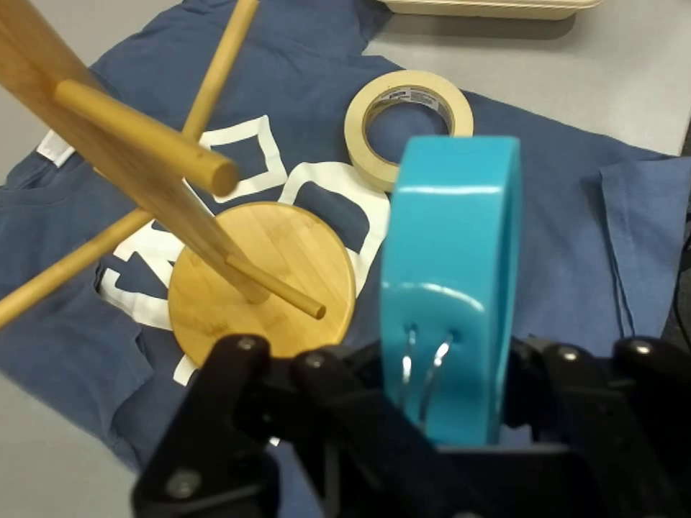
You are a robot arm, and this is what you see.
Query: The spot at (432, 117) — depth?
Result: About 48.6 centimetres
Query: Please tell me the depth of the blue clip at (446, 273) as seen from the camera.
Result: About 12.8 centimetres
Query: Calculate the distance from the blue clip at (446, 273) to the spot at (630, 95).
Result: About 45.4 centimetres
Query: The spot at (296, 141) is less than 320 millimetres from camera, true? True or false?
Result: False
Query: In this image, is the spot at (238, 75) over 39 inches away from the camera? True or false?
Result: False
